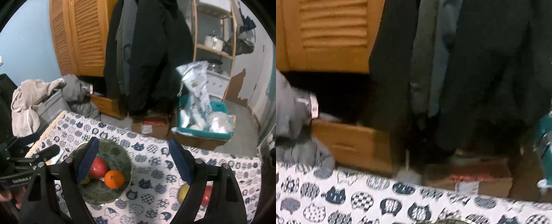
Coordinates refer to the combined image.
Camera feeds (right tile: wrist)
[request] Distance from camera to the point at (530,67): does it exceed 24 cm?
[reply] Yes.
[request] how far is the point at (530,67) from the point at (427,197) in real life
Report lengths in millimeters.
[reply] 407
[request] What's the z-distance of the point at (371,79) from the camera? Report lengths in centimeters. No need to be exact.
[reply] 64
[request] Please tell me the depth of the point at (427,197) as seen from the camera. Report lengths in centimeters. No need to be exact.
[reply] 40
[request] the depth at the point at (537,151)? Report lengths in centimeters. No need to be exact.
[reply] 60
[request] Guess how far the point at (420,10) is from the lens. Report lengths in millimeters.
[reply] 522
